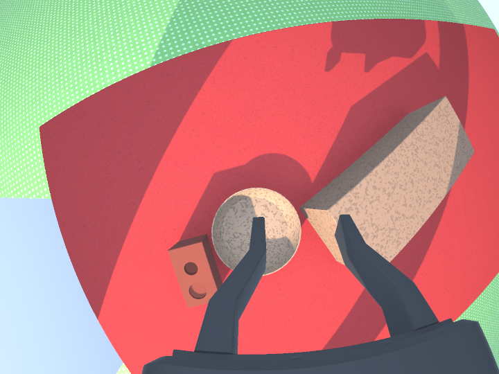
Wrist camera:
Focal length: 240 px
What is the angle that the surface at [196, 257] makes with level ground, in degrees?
0 deg
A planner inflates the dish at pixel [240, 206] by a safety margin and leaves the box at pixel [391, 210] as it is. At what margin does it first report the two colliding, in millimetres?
12mm
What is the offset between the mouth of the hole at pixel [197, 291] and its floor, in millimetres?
3mm
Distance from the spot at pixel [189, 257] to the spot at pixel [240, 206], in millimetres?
87mm
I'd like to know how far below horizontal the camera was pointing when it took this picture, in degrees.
84 deg
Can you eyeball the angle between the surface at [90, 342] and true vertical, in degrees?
0 deg
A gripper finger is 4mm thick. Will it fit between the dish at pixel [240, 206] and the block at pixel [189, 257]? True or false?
true
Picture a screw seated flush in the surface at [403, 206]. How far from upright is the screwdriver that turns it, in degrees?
0 deg
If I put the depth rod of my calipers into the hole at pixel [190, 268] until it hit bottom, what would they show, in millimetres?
7mm
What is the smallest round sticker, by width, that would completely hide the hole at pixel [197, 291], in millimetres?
18mm
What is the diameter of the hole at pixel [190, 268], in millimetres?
14mm
